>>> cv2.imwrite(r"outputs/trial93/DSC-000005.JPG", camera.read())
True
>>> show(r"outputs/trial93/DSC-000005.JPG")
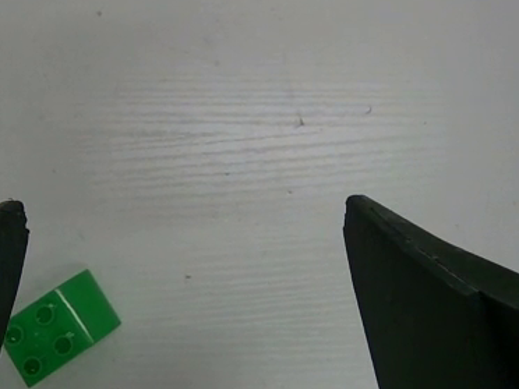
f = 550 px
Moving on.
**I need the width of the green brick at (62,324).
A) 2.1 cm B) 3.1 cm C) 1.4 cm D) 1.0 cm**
B

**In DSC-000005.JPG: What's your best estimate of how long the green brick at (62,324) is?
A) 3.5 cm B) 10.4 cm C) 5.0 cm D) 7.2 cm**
C

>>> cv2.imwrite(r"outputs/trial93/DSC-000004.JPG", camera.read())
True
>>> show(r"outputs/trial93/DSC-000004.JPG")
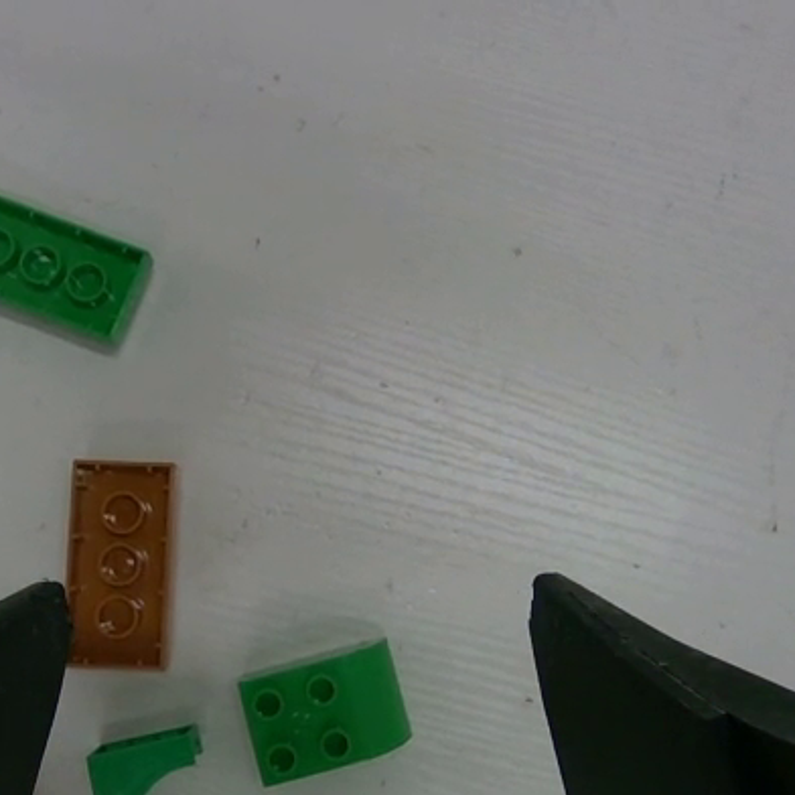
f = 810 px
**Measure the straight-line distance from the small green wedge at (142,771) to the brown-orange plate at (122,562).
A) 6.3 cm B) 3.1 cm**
A

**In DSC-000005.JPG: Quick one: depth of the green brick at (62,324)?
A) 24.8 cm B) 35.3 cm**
A

